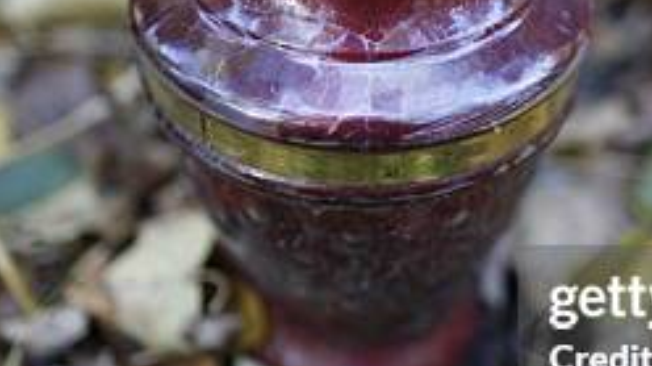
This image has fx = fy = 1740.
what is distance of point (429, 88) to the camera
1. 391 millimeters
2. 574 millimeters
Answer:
1
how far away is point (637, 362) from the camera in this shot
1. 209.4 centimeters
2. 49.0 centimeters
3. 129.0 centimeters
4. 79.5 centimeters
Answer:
2
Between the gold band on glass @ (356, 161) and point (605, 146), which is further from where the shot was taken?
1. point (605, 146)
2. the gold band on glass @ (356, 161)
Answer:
1
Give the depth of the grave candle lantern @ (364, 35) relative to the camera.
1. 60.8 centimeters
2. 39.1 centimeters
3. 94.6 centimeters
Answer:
2
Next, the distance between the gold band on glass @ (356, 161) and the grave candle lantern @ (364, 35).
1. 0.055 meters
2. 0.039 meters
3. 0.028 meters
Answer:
3
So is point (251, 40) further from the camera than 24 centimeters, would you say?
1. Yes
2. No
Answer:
1
